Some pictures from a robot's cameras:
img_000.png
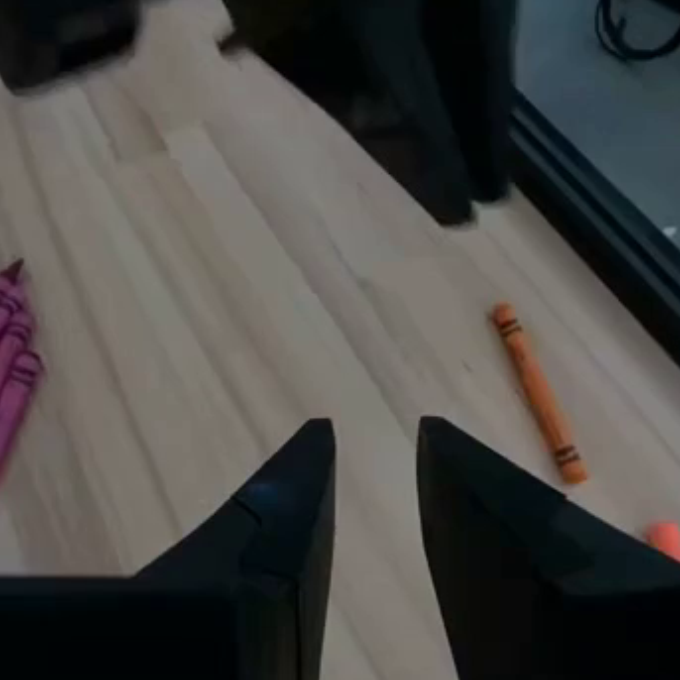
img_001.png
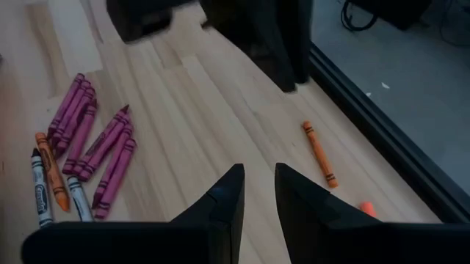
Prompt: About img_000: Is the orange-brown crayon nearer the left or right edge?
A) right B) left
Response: A

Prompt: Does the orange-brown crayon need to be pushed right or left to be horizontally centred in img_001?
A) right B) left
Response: B

